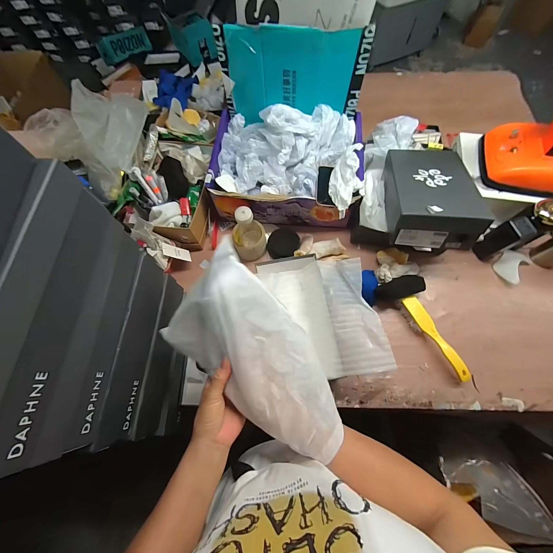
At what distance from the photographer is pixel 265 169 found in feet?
2.259

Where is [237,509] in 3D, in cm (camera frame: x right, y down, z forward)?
(-4.2, 24.9, 27.4)

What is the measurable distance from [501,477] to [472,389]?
48.6 centimetres

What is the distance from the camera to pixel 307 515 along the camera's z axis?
24.4 cm

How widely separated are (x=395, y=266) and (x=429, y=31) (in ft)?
7.488

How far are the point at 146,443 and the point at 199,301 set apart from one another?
51.14 inches

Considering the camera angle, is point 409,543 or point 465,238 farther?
point 465,238

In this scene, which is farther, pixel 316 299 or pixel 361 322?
pixel 316 299

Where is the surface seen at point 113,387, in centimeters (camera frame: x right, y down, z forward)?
(-24.1, 16.5, 37.9)

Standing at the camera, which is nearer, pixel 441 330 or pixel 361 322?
pixel 361 322

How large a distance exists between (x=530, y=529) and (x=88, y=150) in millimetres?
1574

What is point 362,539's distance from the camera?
0.675 feet

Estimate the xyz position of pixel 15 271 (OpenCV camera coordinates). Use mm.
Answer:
(-236, -4, 232)

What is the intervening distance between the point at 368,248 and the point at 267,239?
288mm

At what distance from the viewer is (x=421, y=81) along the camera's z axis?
97.8cm

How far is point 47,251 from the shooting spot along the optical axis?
0.856 feet

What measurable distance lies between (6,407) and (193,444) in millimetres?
204

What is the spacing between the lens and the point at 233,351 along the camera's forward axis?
35.2cm

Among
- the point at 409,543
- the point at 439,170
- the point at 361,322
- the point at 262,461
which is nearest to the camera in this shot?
the point at 409,543

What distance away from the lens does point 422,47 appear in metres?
1.963

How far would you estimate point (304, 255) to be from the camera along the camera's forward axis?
0.694 metres

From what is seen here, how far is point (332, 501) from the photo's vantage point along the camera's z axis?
25.1cm

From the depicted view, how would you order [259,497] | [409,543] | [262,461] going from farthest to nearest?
[262,461]
[259,497]
[409,543]
